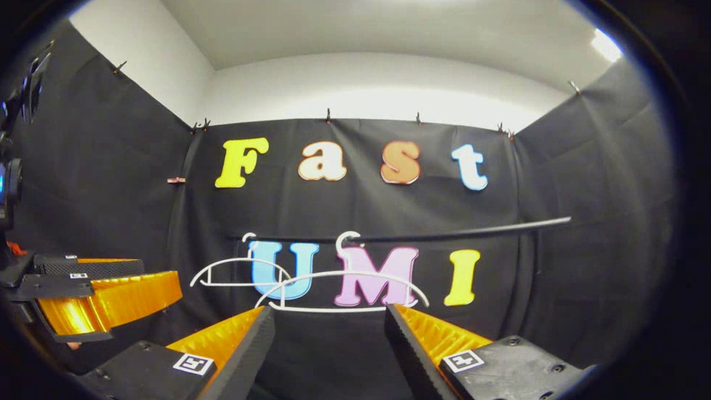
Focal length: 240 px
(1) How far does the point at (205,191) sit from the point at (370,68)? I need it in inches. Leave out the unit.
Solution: 70.1
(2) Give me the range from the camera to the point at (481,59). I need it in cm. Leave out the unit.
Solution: 183.9
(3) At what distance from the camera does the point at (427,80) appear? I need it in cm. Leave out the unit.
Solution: 175.7
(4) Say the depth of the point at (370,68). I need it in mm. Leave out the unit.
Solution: 1791
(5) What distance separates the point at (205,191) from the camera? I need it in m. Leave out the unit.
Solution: 0.989
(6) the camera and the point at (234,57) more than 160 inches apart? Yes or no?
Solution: No.
